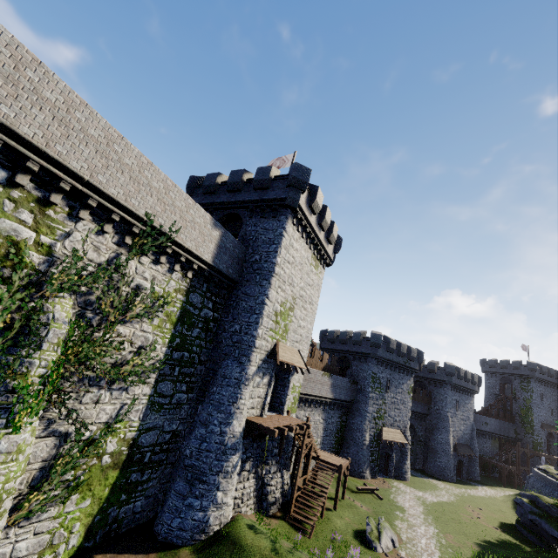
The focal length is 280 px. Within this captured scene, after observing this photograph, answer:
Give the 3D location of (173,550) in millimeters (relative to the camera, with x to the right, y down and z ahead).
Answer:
(-4813, 12442, 12781)

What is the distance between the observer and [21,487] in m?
9.73

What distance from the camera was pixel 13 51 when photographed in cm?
834

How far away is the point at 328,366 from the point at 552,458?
5365 centimetres

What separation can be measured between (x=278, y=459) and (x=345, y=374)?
23141 millimetres

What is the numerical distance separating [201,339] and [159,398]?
391 centimetres

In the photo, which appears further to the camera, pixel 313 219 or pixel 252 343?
pixel 313 219

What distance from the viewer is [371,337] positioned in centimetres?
3703

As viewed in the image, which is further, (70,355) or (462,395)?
(462,395)

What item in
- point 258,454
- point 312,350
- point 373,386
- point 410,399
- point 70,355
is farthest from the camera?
point 410,399

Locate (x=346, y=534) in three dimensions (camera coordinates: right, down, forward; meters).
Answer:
(4.68, 17.65, 19.31)

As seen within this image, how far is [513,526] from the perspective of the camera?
29812 millimetres

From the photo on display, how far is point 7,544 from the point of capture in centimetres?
950

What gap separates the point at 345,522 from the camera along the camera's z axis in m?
20.8

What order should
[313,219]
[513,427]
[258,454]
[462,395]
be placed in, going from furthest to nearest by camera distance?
[513,427]
[462,395]
[313,219]
[258,454]

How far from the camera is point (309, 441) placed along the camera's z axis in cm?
2302

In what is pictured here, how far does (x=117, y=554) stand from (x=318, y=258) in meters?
21.7

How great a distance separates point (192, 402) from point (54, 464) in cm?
721

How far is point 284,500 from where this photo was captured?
2080cm

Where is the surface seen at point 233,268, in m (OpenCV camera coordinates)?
(-3.05, -0.67, 18.58)

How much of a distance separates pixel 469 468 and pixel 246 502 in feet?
159

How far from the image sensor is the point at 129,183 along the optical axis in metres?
11.8

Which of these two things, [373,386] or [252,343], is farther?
[373,386]
